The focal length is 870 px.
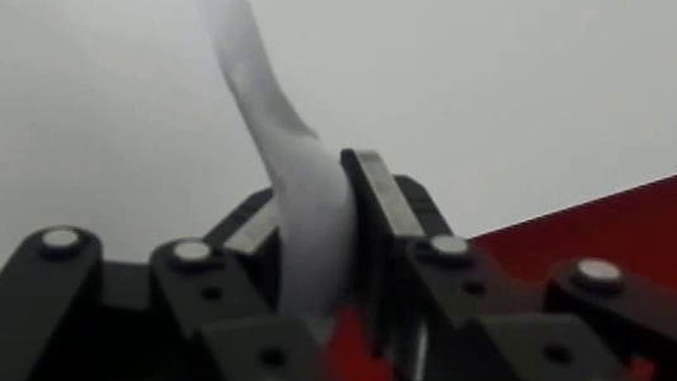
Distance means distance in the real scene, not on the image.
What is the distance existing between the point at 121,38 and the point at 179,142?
6.7cm

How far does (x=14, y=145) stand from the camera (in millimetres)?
390

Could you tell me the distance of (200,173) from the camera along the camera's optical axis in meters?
0.431

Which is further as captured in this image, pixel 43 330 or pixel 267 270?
pixel 267 270

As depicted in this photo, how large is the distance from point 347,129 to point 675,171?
189mm

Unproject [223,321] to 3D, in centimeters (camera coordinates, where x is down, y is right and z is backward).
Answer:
(1.7, -1.5, -11.3)

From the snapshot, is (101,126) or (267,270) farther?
(101,126)

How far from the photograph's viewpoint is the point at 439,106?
1.433 ft

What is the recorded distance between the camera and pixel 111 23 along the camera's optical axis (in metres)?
0.356

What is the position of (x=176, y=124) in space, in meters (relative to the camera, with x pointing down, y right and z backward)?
(-0.031, -0.076, -0.404)

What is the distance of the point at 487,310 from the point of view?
0.400 feet

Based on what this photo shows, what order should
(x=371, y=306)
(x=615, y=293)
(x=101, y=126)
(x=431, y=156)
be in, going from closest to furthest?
(x=615, y=293)
(x=371, y=306)
(x=101, y=126)
(x=431, y=156)

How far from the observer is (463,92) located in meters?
0.435

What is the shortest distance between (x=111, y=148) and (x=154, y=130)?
0.023m

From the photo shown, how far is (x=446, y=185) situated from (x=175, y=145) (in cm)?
14.8

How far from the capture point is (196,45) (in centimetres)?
37.6

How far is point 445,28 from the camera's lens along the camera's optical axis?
404 millimetres

